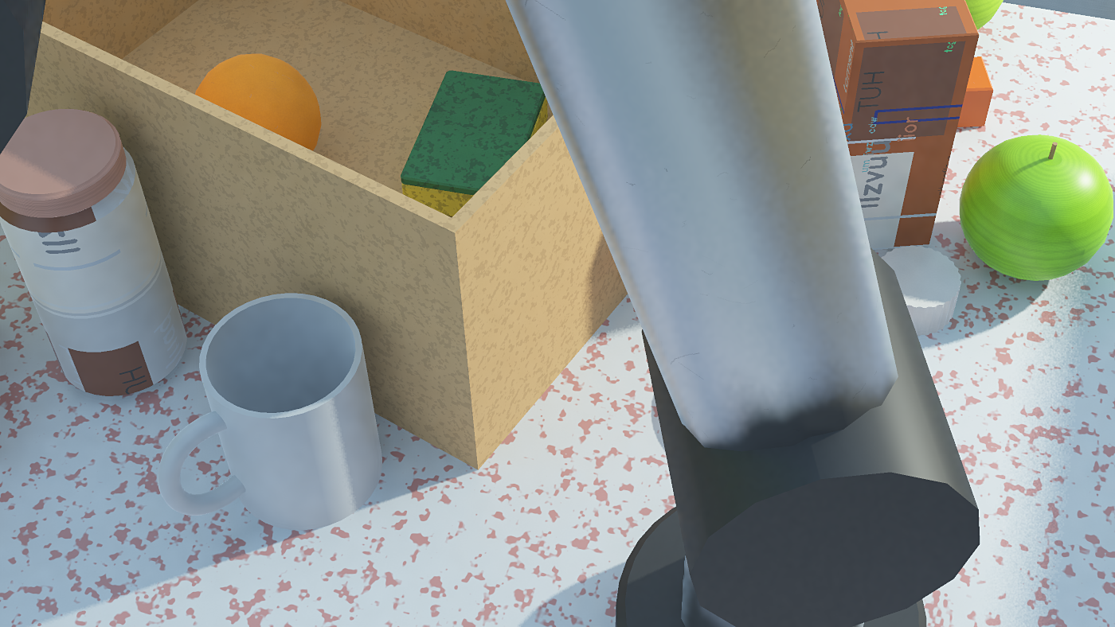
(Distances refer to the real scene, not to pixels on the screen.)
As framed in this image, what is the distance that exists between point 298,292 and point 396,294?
2.97 inches

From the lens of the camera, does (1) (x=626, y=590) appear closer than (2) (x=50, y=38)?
Yes

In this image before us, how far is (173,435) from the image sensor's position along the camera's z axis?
0.78 meters

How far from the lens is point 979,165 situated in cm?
82.2

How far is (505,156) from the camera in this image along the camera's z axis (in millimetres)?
871

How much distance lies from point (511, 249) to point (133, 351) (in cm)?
21.5

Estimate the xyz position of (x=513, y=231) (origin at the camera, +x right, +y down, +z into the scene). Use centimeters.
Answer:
(-2.0, -3.7, 68.4)

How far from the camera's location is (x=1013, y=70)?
37.69 inches

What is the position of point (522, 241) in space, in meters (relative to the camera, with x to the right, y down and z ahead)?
(-0.016, -0.033, 0.697)

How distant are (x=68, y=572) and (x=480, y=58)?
41.1cm

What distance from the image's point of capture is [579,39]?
1.253ft

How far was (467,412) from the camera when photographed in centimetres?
73.3

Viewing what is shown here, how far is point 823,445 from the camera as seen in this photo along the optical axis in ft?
1.67

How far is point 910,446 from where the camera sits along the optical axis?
515 millimetres

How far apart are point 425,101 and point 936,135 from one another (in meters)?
0.32

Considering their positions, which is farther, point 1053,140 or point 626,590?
point 1053,140
